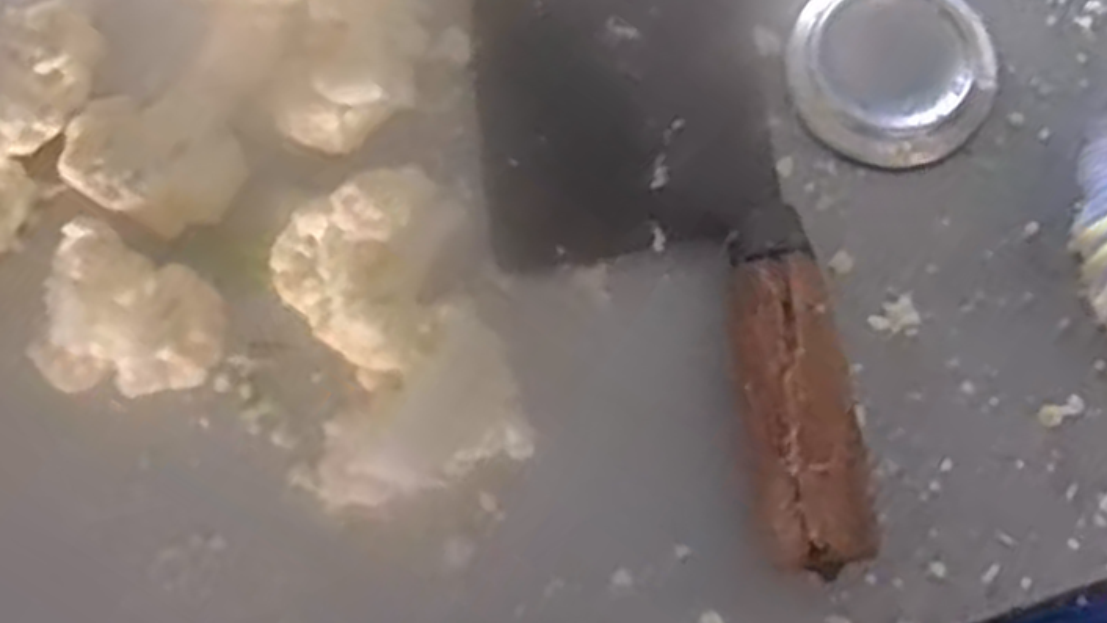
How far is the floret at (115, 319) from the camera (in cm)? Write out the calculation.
Edge pixels: (31, 344), (224, 343)
Real span ≈ 5.4 cm
Span in pixels = √((224 - 31)² + (344 - 343)²) = 193 px
Focal length ≈ 1230 px
Depth = focal length × real span / span in pixels = 1230 × 5.4 / 193 = 34.4 cm
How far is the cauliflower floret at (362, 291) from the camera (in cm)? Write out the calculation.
Edge pixels: (312, 335), (445, 201)
Real span ≈ 5.3 cm
Span in pixels = √((445 - 312)² + (335 - 201)²) = 189 px
Depth = focal length × real span / span in pixels = 1230 × 5.3 / 189 = 34.5 cm
